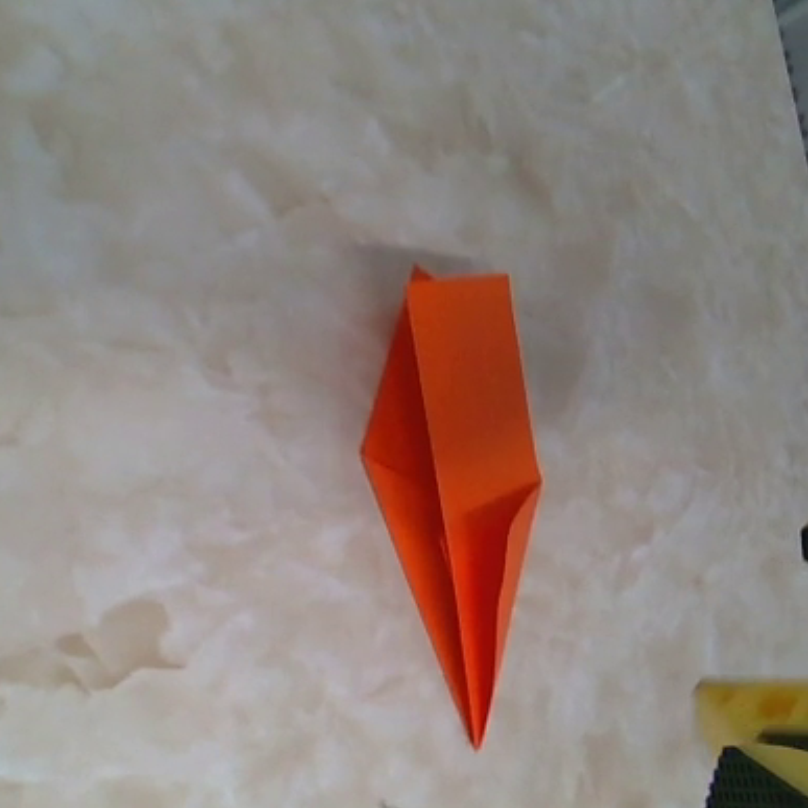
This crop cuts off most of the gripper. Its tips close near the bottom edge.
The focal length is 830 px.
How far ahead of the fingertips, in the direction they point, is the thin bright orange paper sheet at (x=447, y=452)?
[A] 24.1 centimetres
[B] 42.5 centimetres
A
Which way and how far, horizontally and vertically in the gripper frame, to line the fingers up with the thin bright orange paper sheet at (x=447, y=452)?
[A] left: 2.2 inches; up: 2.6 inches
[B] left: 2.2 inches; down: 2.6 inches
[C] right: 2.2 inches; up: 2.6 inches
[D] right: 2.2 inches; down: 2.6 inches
D
